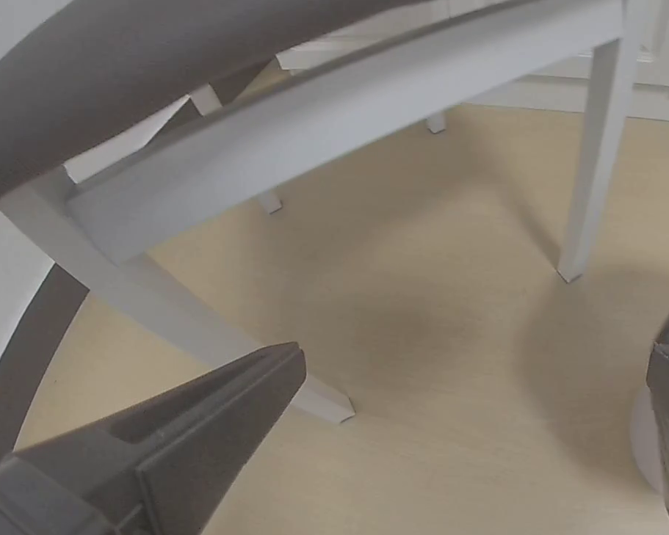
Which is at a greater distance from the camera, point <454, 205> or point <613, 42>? Point <454, 205>
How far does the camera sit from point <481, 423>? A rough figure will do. 403 mm
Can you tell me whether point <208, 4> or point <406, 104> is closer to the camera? Point <208, 4>
